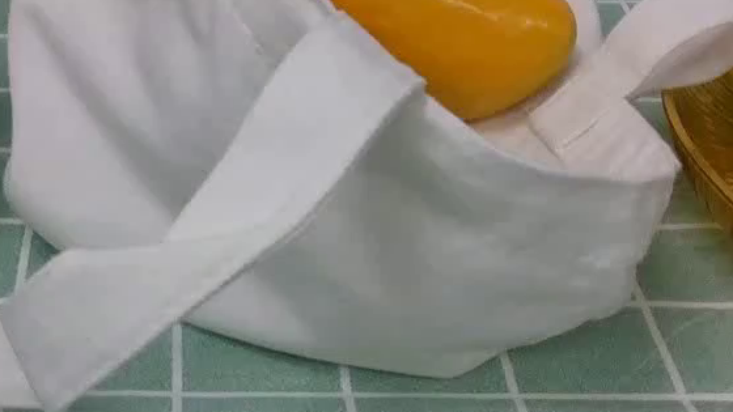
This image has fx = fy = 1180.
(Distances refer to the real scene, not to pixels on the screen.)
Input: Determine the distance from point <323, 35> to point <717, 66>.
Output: About 17.2 centimetres
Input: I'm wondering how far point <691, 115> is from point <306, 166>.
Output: About 23.3 centimetres
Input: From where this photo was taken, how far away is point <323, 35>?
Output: About 24.1 centimetres
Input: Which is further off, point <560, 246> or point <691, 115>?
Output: Point <691, 115>
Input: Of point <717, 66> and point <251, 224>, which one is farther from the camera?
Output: Point <717, 66>
